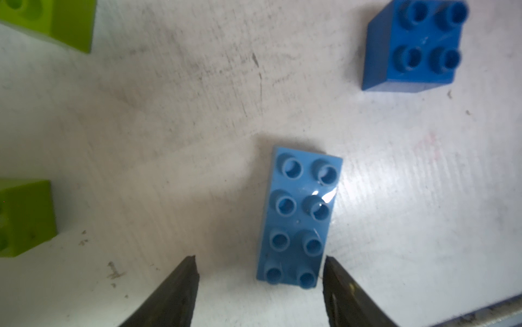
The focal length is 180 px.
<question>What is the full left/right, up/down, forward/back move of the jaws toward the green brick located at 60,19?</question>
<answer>3.3 inches to the left; 4.1 inches up; 1.3 inches forward.</answer>
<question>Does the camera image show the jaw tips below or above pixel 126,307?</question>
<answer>Above.</answer>
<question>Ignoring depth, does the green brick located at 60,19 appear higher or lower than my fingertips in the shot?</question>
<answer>Higher.</answer>
